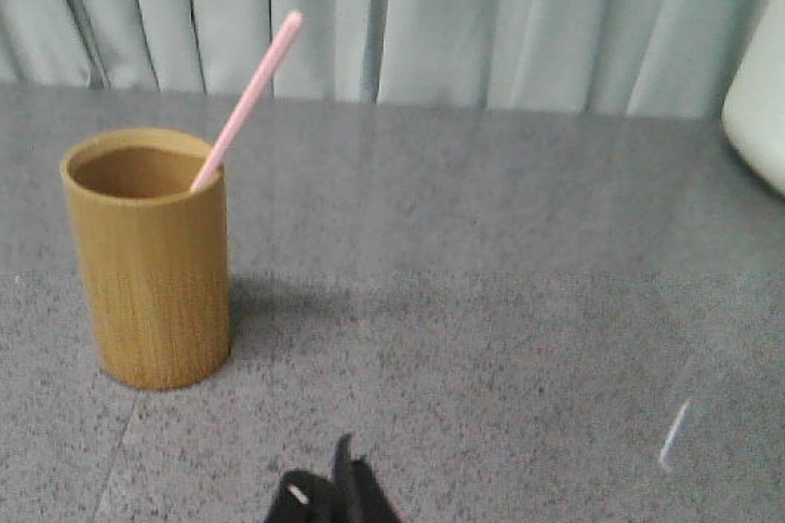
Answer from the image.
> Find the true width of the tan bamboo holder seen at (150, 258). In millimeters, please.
78 mm
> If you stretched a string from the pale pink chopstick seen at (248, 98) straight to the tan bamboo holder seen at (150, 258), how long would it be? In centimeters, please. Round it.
9 cm
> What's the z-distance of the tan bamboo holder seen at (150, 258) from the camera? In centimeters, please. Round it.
37 cm
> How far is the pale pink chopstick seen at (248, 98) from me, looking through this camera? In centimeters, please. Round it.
34 cm
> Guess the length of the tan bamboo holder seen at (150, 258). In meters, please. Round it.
0.15 m
